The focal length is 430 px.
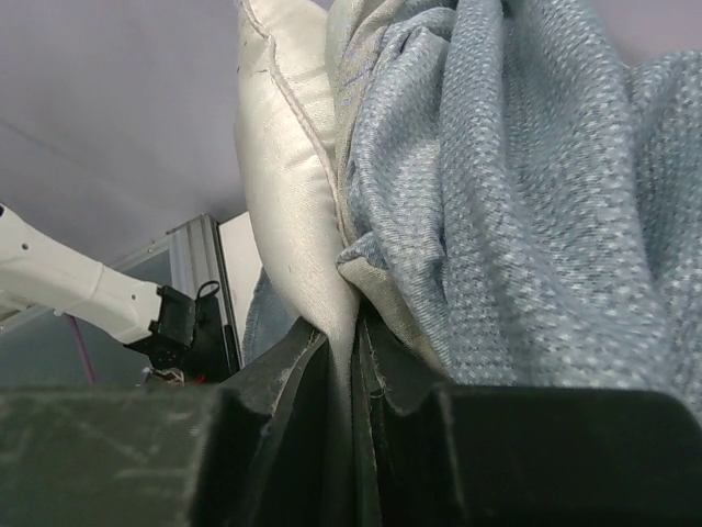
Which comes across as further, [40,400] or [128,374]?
[128,374]

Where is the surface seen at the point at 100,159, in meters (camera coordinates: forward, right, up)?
(0.639, -0.383, 0.157)

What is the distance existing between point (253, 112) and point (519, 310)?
11.0 cm

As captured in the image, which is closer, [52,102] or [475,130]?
[475,130]

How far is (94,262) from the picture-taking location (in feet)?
1.43

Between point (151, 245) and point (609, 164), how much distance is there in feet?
2.63

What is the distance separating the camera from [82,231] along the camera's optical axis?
723 millimetres

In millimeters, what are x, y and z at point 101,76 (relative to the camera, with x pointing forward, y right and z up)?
(552, -331, 248)

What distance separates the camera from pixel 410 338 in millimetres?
113

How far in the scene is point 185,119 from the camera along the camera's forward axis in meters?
0.64

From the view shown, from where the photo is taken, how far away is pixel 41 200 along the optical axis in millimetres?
654

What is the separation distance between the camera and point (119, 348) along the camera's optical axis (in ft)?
2.17

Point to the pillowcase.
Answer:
(527,187)

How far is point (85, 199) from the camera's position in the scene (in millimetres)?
679

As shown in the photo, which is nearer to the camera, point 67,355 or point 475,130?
point 475,130

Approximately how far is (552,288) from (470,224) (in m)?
0.02

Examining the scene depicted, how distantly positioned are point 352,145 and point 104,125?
618 mm

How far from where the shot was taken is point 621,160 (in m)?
0.10
